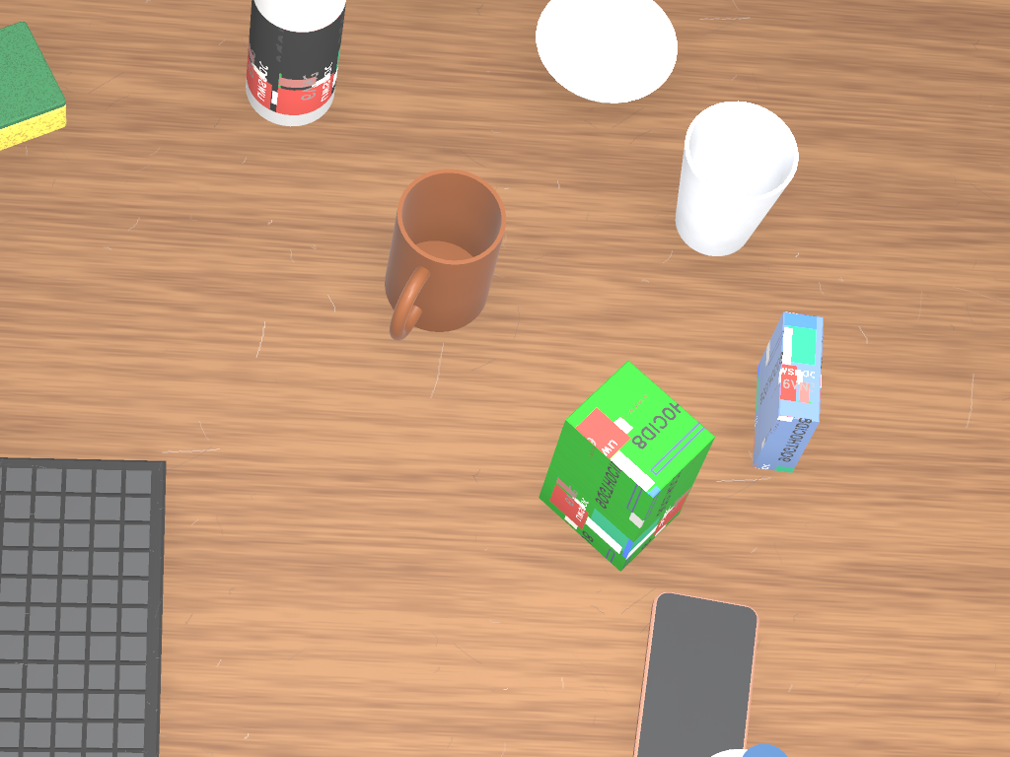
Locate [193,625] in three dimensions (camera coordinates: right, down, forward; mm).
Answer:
(-198, 158, 1714)

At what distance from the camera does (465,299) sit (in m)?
1.791

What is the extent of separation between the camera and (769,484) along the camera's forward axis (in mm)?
1809

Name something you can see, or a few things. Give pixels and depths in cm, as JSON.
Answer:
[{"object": "cup", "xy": [736, 167], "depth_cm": 187.4}, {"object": "bowl", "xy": [607, 47], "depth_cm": 194.1}]

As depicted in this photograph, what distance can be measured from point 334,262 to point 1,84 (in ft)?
0.843

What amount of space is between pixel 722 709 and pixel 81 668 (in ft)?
1.338

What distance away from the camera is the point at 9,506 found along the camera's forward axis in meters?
1.716

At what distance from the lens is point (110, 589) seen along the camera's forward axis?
1.700 m

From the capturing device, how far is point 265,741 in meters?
1.686

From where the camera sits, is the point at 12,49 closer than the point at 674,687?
No

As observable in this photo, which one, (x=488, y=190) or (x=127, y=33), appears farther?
(x=127, y=33)

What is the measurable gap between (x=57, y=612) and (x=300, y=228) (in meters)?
0.328

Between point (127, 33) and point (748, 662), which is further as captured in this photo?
point (127, 33)

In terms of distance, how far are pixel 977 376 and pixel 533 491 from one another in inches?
12.95

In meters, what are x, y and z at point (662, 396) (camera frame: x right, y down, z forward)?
(0.099, 0.011, 1.687)

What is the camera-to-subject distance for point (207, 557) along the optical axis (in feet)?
5.694

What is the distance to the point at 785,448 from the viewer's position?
1781 millimetres

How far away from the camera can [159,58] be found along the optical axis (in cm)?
189.5
